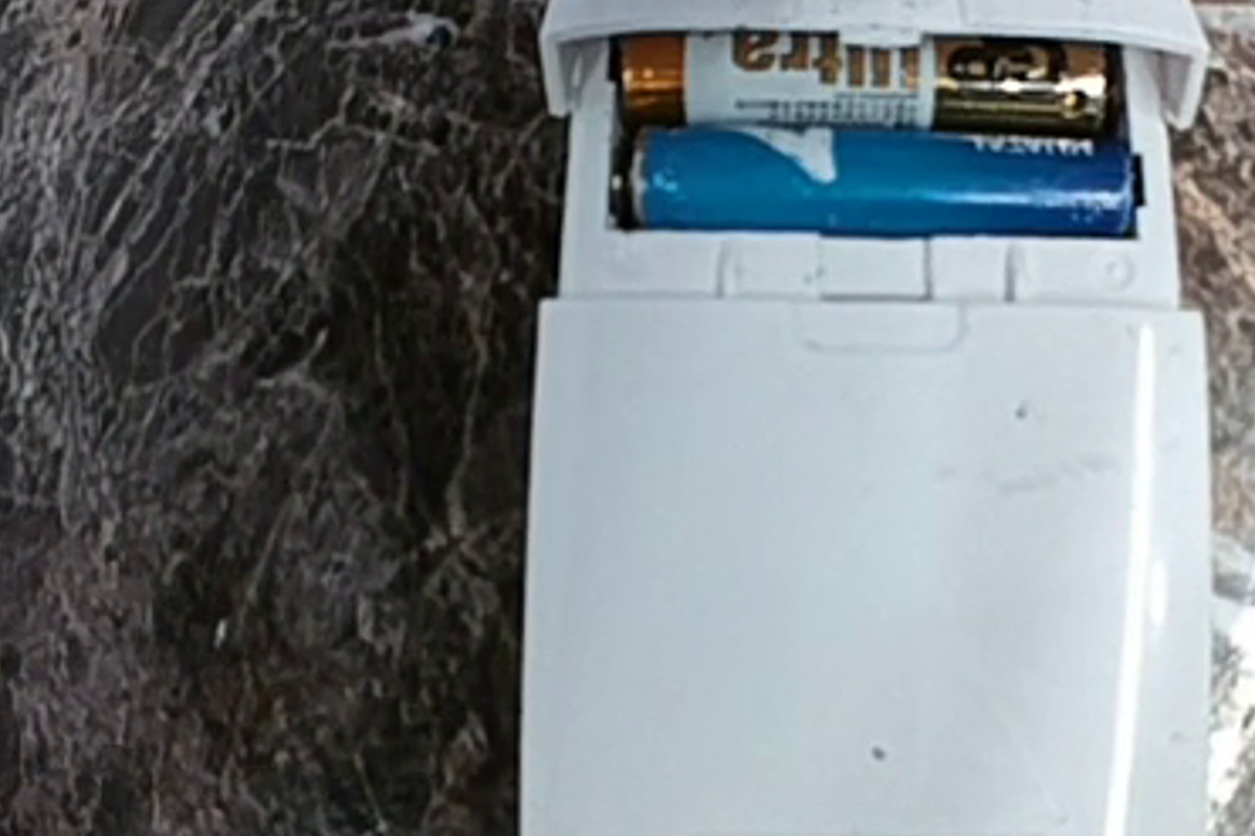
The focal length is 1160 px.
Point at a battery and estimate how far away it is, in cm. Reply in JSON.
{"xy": [840, 181], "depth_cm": 9.4}
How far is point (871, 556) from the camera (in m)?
0.086
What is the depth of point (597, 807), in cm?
8.3
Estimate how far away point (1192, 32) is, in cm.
9.4
